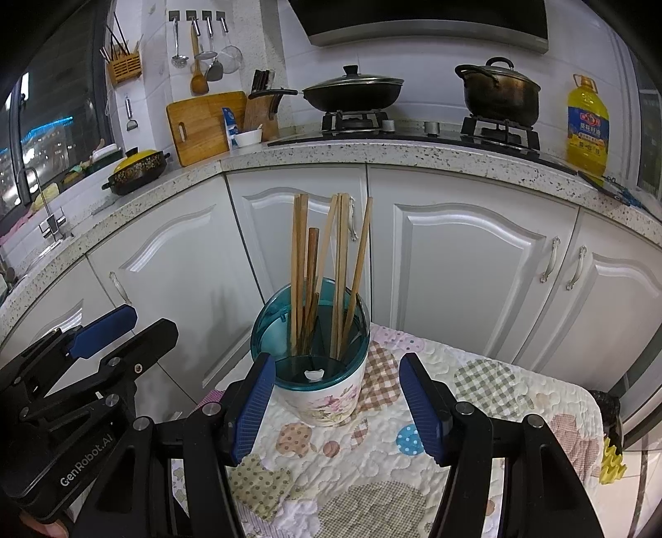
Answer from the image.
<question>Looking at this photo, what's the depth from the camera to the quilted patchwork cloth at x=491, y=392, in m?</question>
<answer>~0.284 metres.</answer>
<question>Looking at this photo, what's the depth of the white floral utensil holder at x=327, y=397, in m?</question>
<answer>~0.223 metres.</answer>
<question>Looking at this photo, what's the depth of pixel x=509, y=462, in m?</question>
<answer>~0.056 metres.</answer>
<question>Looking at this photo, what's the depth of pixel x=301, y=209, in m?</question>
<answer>~0.252 metres.</answer>
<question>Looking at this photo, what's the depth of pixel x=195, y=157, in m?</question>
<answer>~0.781 metres.</answer>
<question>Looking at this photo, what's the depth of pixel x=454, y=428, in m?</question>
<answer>~0.069 metres.</answer>
